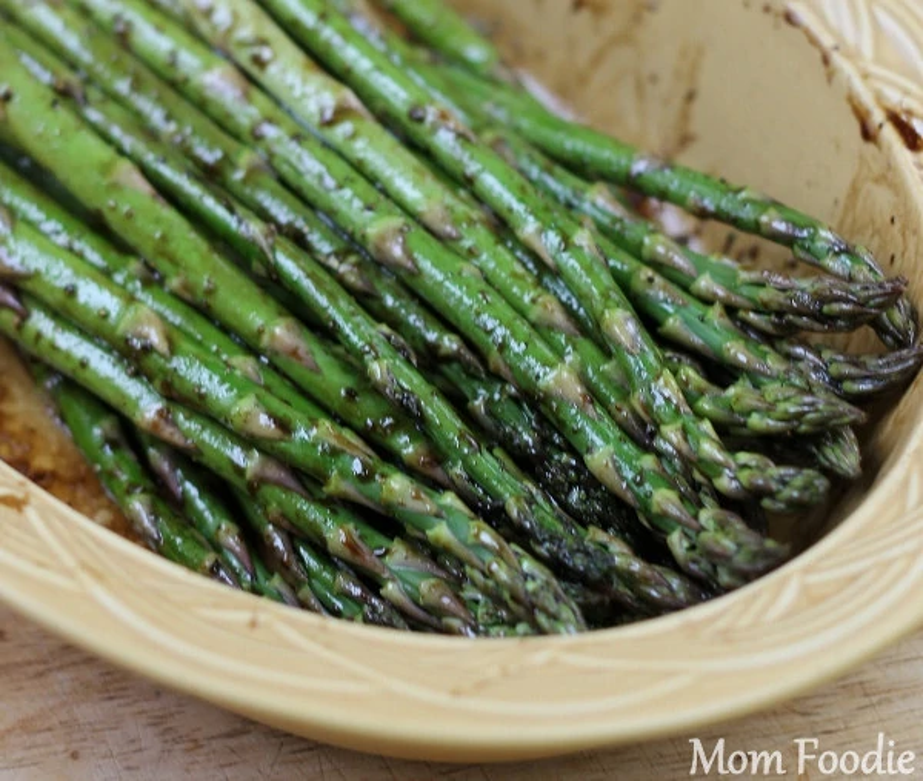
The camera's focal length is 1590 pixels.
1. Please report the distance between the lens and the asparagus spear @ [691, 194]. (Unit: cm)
Depth: 34 cm.
